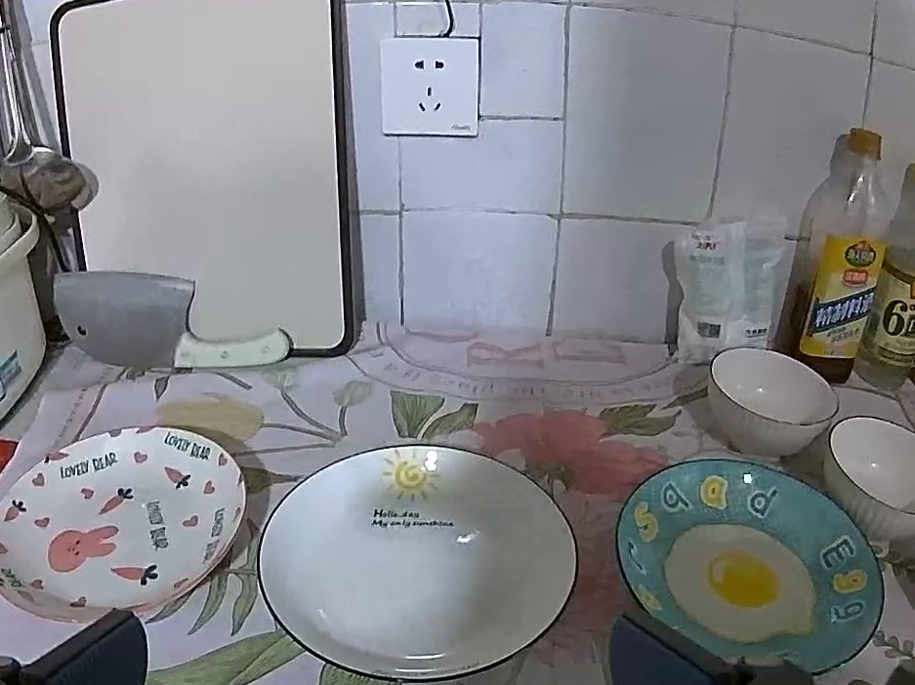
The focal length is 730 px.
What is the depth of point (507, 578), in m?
0.468
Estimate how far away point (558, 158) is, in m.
0.622
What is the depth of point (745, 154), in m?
0.588
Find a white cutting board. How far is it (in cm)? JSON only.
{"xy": [196, 94], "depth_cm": 59.2}
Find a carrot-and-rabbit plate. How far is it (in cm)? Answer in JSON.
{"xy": [126, 516], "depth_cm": 53.6}
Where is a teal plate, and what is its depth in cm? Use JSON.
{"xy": [739, 555], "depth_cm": 47.2}
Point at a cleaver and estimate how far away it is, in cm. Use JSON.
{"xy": [120, 318], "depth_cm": 70.0}
